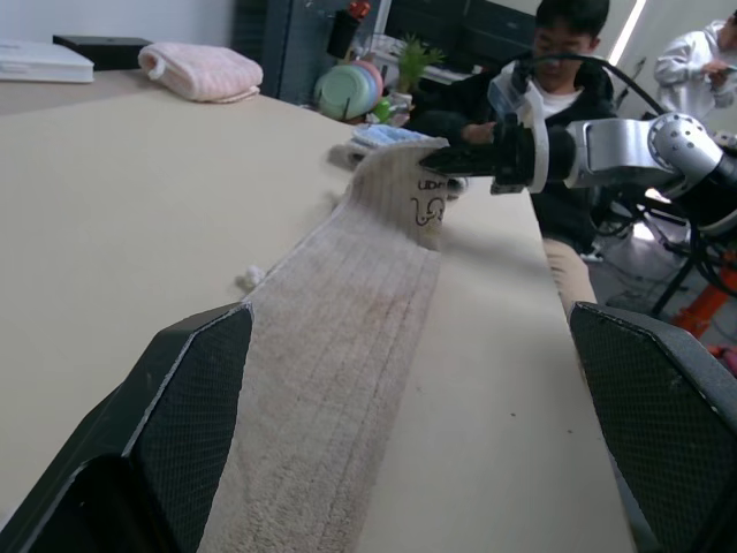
Depth estimate for the towel at (335,347), please. (Unit: mm) Digits only. 268
